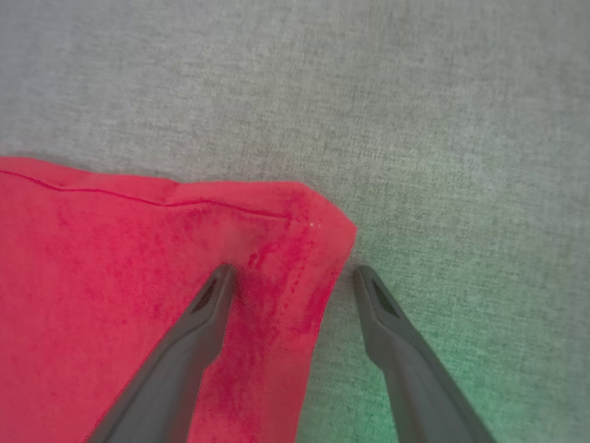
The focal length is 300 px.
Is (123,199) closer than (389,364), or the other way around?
(389,364)

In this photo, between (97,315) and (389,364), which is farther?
(97,315)

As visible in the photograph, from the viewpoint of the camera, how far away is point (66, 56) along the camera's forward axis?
0.118 meters

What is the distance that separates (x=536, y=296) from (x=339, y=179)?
0.071 m

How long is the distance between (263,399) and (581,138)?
5.27 inches

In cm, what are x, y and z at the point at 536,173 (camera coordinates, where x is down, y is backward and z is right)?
(-1.6, -9.8, 7.9)

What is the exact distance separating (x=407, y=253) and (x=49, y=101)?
0.480 ft

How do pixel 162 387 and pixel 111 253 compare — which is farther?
pixel 111 253

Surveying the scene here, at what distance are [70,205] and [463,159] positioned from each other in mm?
134

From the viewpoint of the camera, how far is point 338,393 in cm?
9.3

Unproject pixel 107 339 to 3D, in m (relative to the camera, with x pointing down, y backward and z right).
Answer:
(0.039, -0.097, -0.062)

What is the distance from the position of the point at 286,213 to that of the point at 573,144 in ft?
0.323

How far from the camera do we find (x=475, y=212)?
0.318ft

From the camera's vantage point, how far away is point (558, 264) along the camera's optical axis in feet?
0.307

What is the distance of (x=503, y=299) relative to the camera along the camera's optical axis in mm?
93

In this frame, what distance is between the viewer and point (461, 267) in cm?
9.5

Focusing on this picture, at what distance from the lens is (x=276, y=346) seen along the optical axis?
0.092 metres

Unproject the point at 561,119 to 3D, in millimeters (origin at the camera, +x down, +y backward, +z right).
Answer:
(-35, -100, 90)

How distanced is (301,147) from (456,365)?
84 millimetres

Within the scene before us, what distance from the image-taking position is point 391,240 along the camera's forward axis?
0.319ft

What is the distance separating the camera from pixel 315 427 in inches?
3.65
